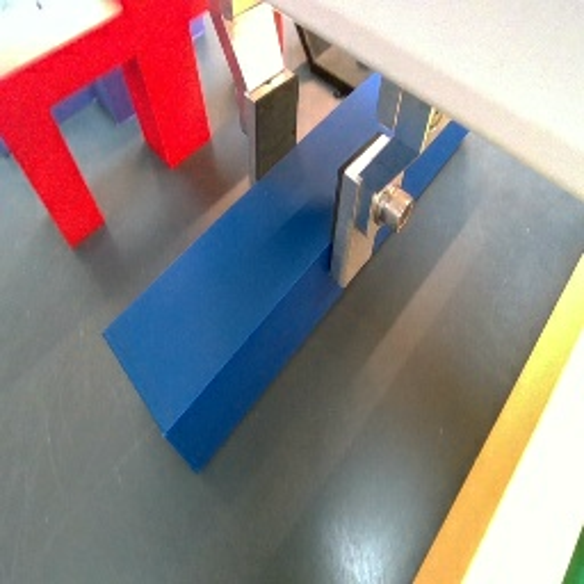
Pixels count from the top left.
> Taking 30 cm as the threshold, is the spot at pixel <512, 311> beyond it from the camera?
no
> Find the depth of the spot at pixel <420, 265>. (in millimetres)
approximately 172 mm
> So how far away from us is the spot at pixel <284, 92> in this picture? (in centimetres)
approximately 15.6 cm
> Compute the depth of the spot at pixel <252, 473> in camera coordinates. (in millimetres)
approximately 133 mm
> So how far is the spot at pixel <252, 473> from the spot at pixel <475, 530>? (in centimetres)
approximately 7.6 cm
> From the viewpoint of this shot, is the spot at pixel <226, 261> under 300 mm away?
yes
